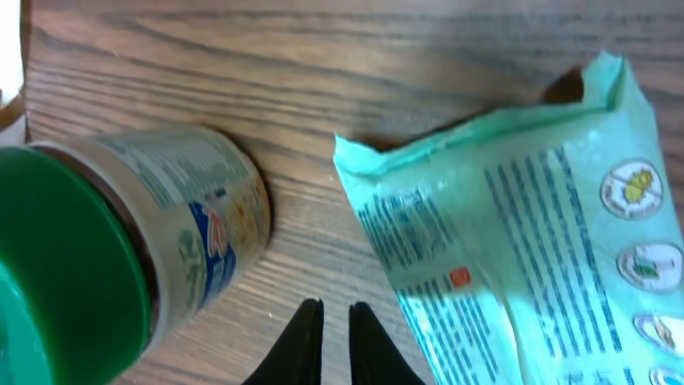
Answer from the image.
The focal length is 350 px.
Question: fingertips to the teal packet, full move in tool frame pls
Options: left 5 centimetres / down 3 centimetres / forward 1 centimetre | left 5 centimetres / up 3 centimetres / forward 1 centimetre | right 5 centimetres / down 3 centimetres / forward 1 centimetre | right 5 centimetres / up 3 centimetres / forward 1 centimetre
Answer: right 5 centimetres / up 3 centimetres / forward 1 centimetre

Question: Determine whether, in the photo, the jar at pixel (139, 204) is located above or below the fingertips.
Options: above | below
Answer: above

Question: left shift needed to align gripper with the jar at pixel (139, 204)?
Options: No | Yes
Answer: Yes

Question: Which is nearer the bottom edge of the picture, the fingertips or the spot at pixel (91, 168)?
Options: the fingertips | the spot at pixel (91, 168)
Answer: the fingertips

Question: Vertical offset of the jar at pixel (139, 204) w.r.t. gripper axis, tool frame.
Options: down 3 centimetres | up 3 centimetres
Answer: up 3 centimetres

